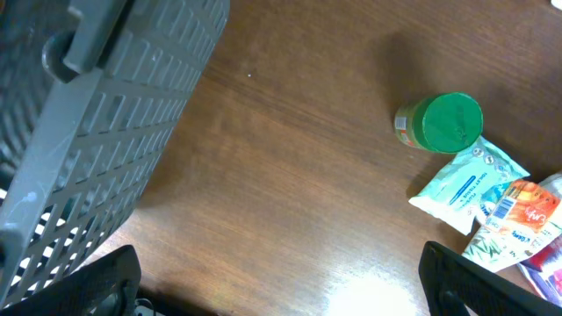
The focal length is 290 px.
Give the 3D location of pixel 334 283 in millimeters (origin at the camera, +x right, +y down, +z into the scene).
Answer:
(76, 183, 418)

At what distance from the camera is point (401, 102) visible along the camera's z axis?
382 mm

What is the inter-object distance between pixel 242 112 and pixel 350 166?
164 millimetres

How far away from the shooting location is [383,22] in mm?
368

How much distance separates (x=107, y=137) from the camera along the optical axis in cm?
18.7

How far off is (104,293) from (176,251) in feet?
1.192

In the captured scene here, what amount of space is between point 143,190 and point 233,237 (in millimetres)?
141

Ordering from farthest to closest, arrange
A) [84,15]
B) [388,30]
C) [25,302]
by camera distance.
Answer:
[388,30] > [84,15] > [25,302]

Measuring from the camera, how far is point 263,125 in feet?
1.266

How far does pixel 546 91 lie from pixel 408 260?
0.968 ft

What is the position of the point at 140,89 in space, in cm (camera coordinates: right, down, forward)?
(-9.8, -4.8, 19.5)

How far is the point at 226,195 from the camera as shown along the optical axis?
1.310 feet

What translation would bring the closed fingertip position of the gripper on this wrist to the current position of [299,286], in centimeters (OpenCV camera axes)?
(2.7, 15.5, 32.4)

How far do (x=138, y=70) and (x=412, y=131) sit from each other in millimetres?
281

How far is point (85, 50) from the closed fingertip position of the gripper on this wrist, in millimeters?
114

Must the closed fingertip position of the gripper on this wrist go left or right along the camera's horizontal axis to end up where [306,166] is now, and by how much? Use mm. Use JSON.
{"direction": "right", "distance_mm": 34}

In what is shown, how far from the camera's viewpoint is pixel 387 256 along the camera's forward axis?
412 mm

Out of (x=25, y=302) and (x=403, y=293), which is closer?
(x=25, y=302)

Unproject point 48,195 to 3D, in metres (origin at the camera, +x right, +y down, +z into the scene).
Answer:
(-0.123, 0.019, 0.148)

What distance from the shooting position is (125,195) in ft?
0.995

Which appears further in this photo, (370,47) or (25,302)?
(370,47)

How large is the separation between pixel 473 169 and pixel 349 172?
0.491 ft

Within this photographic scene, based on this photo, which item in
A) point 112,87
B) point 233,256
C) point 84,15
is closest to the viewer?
point 84,15

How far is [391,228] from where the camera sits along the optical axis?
406 millimetres

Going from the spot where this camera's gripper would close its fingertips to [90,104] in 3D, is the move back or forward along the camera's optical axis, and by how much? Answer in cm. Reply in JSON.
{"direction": "forward", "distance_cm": 5.3}

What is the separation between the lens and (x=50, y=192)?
14.9cm

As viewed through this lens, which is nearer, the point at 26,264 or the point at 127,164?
the point at 26,264
